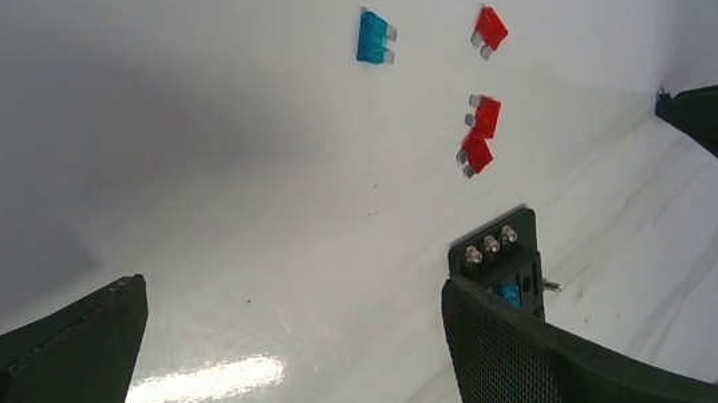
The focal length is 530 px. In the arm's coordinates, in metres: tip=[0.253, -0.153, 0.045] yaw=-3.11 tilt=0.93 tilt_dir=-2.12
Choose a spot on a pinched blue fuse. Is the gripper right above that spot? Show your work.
Pinched blue fuse: at (375, 32)
Spot straight below the gripper: (207, 258)
Offset right in the picture ≈ 0.074 m
Offset up in the picture ≈ 0.083 m
Picture right, in the arm's axes = (cos(yaw), sin(yaw)) = (cos(-3.11), sin(-3.11)) = (-1.000, -0.032)
Picture up, in the arm's axes = (-sin(yaw), cos(yaw)) = (0.032, -1.000)
Move = offset right × picture right + offset up × picture up = 0.074 × (-1.000, -0.032) + 0.083 × (0.032, -1.000) = (-0.071, -0.085) m
Goal = tip + move = (0.253, -0.153) + (-0.071, -0.085) = (0.182, -0.238) m
Length of the move = √((-0.071)² + (-0.085)²) = 0.111 m
Lined up (within 0.02 m)? 0.111 ≥ 0.02, so no
